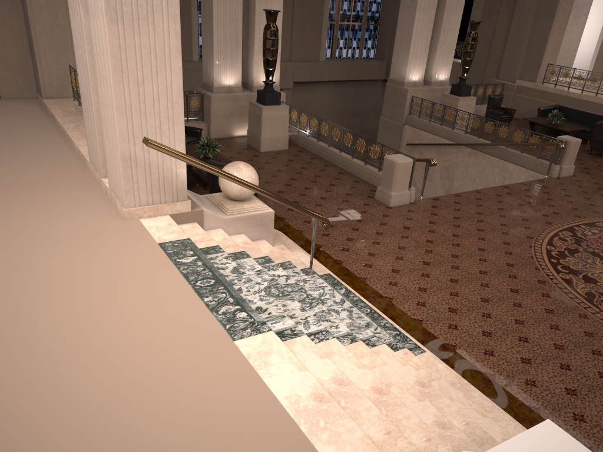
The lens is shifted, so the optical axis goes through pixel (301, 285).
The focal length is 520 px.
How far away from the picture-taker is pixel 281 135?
38.1ft

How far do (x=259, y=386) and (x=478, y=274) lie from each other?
469 cm

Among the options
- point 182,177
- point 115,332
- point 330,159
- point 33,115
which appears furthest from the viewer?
point 330,159

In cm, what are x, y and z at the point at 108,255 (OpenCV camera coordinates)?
(-181, -28, 487)

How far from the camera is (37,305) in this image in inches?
161

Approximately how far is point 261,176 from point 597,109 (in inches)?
424

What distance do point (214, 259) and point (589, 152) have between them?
1235cm

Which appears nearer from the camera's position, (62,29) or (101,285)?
(101,285)

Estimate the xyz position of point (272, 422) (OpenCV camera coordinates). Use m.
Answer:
(-0.18, 0.84, 3.18)

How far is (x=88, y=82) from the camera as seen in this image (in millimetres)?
5801

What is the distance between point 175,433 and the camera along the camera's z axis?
120 inches

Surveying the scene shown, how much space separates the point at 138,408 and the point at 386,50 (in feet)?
71.8

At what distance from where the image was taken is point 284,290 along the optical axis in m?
5.07

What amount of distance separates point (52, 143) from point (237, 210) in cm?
348

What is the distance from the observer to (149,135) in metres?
5.31

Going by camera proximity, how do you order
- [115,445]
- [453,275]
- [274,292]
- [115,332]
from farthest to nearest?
[453,275] > [274,292] > [115,332] > [115,445]

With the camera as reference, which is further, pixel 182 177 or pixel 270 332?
pixel 182 177

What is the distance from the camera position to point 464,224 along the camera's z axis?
8726 mm

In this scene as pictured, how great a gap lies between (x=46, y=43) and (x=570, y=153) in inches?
423

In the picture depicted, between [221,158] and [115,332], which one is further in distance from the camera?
[221,158]

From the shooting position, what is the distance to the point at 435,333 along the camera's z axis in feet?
19.2

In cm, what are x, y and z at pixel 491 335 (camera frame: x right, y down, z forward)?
(216, 57, 590)

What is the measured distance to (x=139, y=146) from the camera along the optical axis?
5305 millimetres
